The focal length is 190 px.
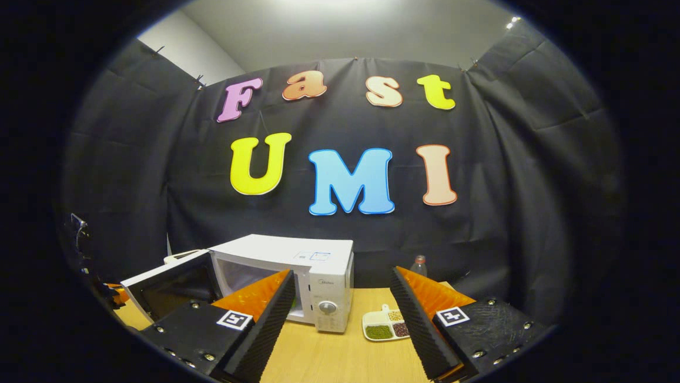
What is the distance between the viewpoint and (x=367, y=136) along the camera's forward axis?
774 mm

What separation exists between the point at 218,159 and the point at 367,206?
0.769 meters

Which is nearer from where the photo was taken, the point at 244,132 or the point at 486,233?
the point at 486,233

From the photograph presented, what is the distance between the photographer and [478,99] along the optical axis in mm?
707

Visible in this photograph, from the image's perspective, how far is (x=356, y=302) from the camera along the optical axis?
0.524m

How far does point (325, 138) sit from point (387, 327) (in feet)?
2.654

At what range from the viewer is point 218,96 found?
2.854 feet

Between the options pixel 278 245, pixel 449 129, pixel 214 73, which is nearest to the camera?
pixel 278 245

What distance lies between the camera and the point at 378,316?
1.368ft

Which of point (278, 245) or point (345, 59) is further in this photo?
point (345, 59)

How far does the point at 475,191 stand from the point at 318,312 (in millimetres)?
785

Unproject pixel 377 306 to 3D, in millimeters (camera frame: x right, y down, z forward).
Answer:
(120, 415, 488)

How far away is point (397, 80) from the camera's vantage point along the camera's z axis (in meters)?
0.812

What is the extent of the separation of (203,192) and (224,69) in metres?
2.164

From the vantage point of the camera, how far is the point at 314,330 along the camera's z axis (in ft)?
1.177

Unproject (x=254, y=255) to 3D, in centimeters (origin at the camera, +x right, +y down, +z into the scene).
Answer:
(-21.7, 18.3, 42.1)

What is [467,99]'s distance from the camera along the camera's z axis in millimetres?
741

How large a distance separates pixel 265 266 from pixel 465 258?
2.512 ft

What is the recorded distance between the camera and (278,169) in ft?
2.518

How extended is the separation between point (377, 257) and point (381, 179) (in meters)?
0.354

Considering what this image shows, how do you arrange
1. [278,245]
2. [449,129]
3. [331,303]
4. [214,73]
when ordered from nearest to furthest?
1. [331,303]
2. [278,245]
3. [449,129]
4. [214,73]

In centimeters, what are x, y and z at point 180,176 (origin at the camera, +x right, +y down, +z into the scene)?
(-94.7, -10.5, 81.9)
